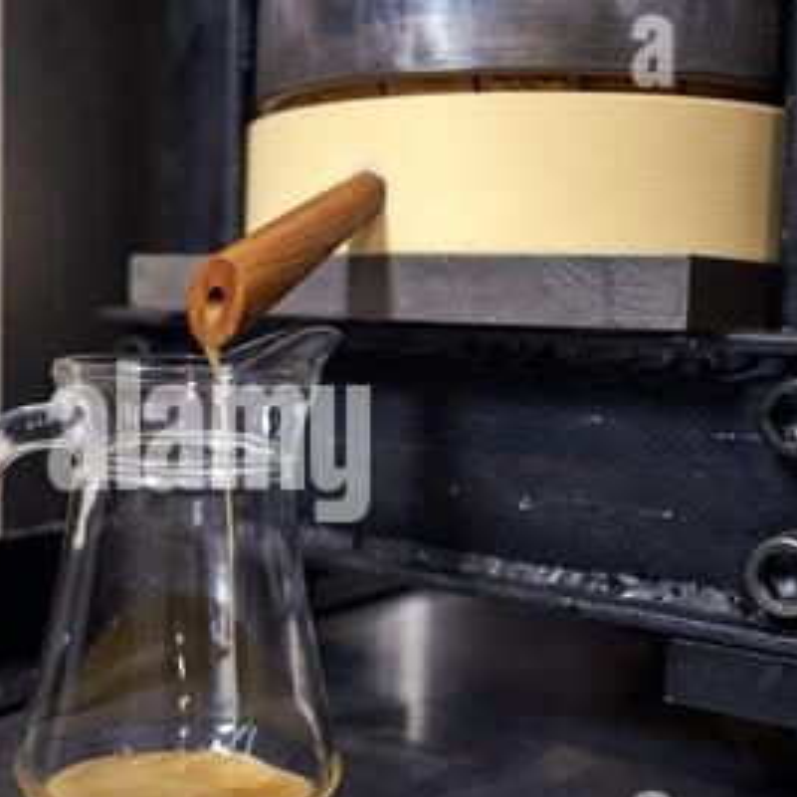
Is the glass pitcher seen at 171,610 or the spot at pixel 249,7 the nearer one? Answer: The glass pitcher seen at 171,610.
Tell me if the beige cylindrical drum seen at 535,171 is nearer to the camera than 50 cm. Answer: No.
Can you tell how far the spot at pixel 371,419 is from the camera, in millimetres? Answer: 994 mm.
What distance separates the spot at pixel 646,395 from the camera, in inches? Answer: 35.2 in.
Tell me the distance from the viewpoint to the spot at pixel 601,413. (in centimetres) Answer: 90.8 cm.
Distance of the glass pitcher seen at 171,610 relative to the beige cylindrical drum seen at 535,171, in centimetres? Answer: 24.6 cm.
